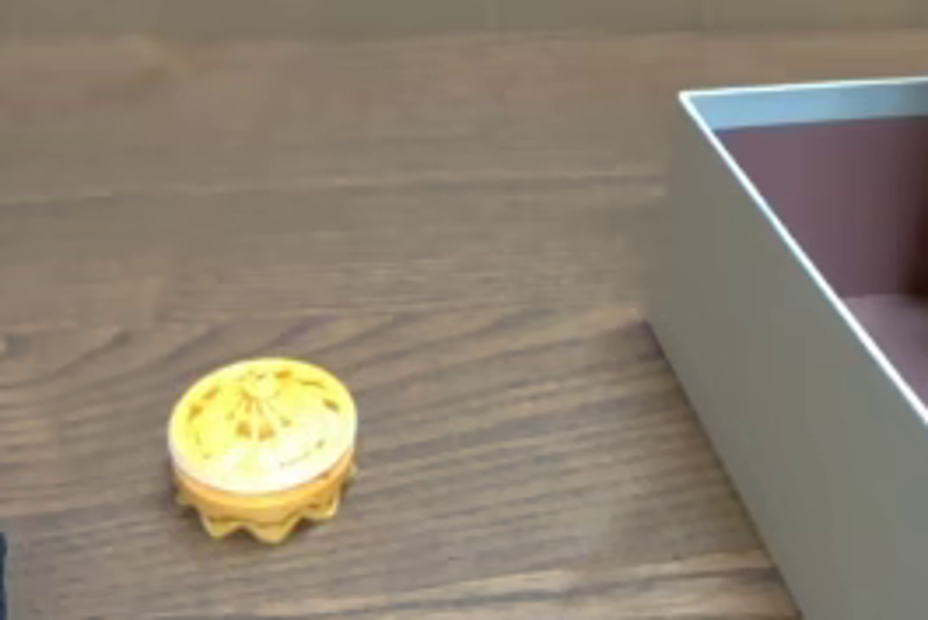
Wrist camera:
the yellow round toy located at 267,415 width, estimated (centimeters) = 5
